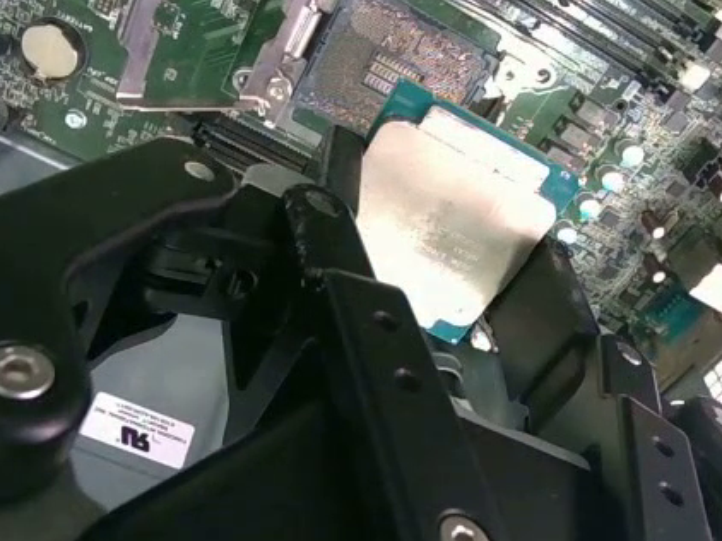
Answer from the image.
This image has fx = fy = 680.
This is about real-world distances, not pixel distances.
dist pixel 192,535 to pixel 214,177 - 6cm.
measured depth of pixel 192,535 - 6cm.
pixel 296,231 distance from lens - 10cm.
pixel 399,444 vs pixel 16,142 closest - Pixel 399,444.
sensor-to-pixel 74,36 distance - 25cm.
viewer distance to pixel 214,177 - 11cm.
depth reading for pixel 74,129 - 27cm.
